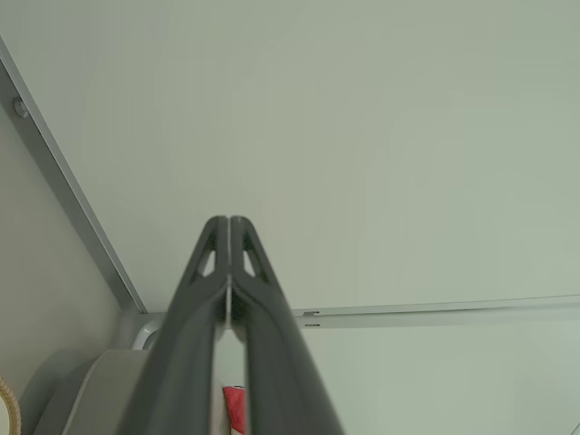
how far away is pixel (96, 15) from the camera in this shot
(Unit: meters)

Depth: 0.478 m.

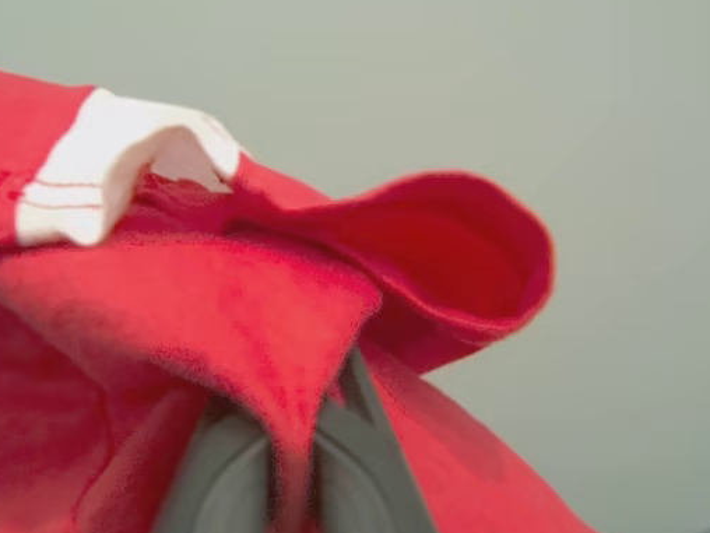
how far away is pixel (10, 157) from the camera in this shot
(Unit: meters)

Depth: 0.109 m.

